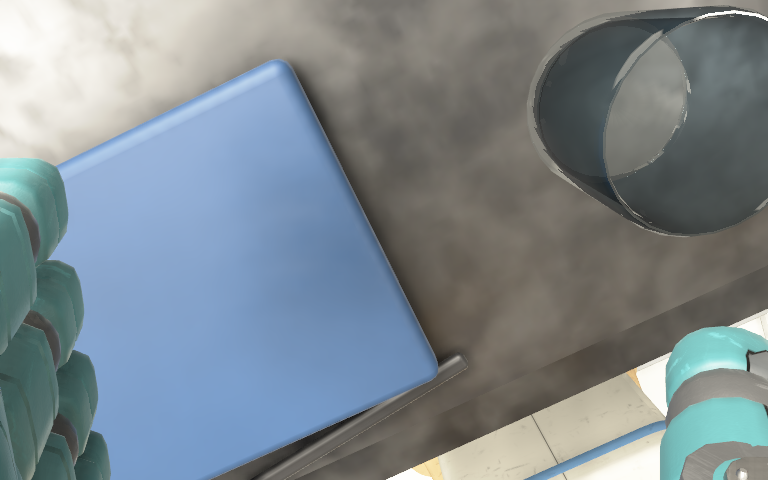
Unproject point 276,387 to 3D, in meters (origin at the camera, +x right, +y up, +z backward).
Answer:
(-0.061, -0.084, -0.341)

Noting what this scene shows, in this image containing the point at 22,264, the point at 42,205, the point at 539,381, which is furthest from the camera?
the point at 539,381

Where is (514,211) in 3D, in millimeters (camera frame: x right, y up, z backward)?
(75, 16, -346)

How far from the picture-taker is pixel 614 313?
14.76 inches

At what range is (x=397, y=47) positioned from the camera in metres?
0.311

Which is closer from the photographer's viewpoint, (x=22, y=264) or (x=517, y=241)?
(x=22, y=264)

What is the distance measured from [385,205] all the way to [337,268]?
46 millimetres

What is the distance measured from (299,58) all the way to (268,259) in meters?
0.105

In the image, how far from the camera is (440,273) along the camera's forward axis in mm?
355

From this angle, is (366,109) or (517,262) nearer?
(366,109)

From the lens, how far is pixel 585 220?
1.156 feet

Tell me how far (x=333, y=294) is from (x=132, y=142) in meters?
0.126

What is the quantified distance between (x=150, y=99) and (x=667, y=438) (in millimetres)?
277

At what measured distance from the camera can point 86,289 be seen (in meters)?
0.312

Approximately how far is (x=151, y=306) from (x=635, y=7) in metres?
0.299

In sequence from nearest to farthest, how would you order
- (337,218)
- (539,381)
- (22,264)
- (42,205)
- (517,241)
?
1. (22,264)
2. (42,205)
3. (337,218)
4. (517,241)
5. (539,381)

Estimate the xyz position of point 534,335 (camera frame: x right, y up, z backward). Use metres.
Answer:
(0.094, -0.059, -0.375)

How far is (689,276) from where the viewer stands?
1.217ft

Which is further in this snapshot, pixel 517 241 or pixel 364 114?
pixel 517 241

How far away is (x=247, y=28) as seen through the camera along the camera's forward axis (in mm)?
301

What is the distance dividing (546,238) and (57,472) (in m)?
0.282

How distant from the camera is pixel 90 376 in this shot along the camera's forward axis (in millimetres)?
172

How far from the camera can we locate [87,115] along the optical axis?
0.308 m
